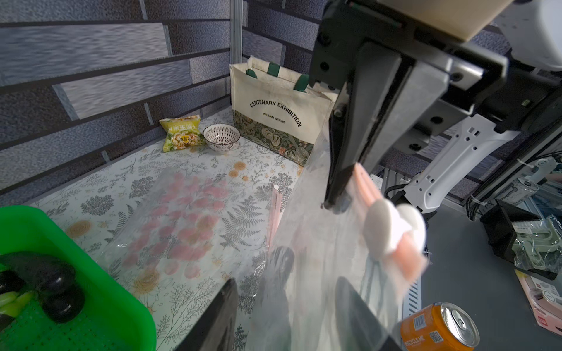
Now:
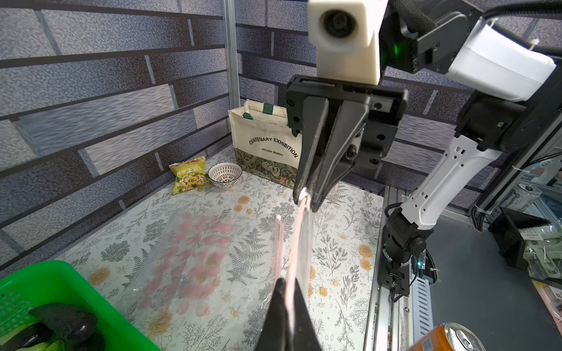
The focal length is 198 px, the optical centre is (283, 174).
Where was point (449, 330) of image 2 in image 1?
[444, 309]
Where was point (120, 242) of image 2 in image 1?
[102, 196]
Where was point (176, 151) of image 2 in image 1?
[168, 105]
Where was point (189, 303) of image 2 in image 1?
[178, 264]
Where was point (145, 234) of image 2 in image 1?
[131, 190]
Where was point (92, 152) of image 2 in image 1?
[70, 91]
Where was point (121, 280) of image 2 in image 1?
[104, 234]
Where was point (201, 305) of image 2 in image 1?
[191, 267]
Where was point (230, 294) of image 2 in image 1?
[222, 259]
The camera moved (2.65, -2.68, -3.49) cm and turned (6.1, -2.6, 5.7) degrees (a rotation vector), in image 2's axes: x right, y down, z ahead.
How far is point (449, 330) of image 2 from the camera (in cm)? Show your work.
In image 1: (444, 309)
Lens distortion: small, but non-square pixels can throw off triangulation
Estimated depth ≈ 31.4 cm
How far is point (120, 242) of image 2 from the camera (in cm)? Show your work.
In image 1: (102, 196)
Lens distortion: small
With the camera's turn undone = (102, 196) rotated by (-6.1, 2.6, -5.7) degrees = (118, 234)
Shift in y = 234 - 242 = -8 px, too small to triangulate
Estimated depth ≈ 51.5 cm
